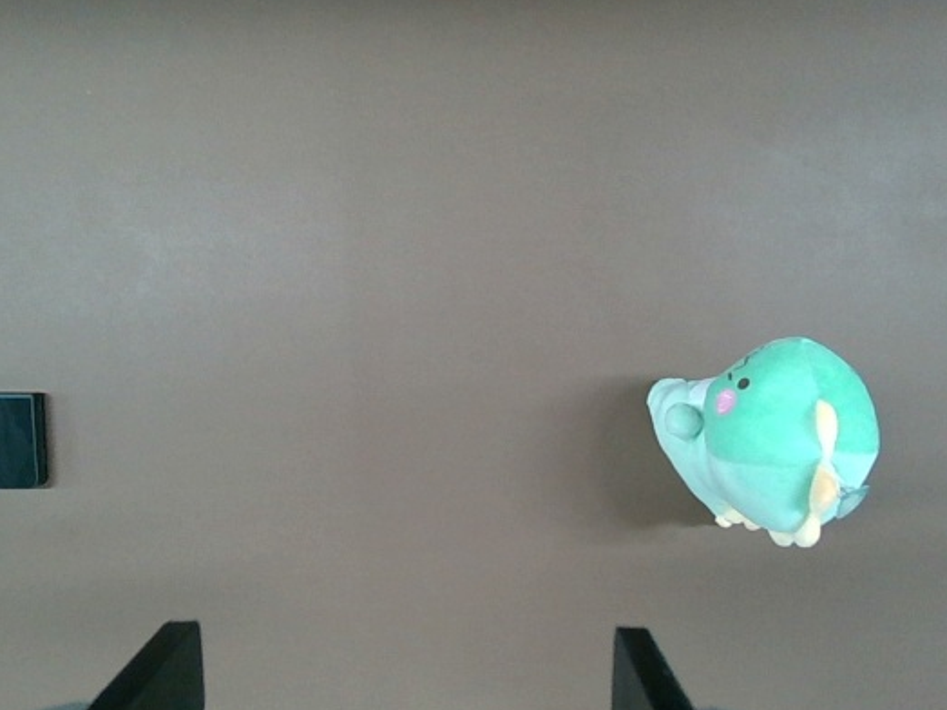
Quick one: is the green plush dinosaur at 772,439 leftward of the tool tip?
no
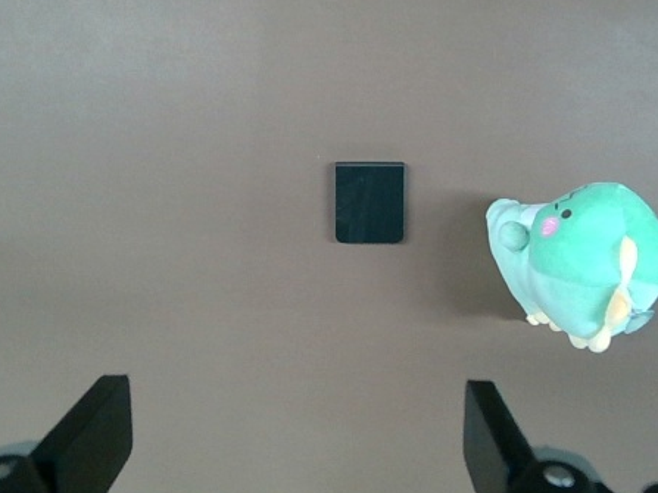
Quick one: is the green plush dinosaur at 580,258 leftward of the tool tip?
no
